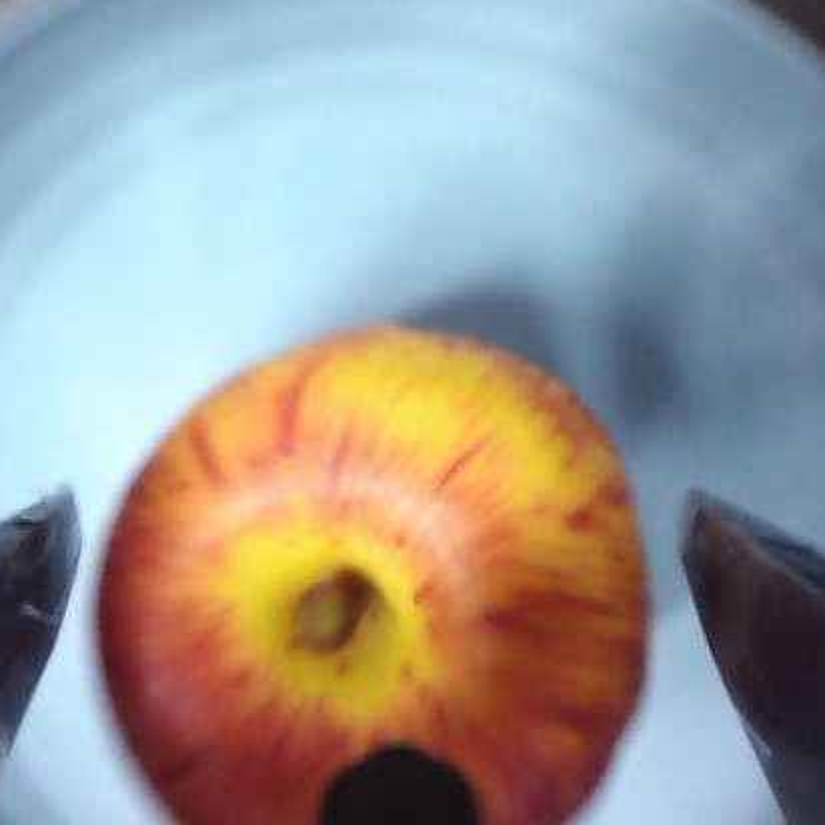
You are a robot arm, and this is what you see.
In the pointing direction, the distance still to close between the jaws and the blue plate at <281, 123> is 4.1 cm.
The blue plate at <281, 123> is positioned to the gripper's left.
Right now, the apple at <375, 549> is 4.4 cm from the gripper tips.
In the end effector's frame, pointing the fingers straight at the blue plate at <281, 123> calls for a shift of 1.7 cm to the left and 5.2 cm up.
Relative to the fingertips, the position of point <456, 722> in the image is lower.
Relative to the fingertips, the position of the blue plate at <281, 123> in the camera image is higher.
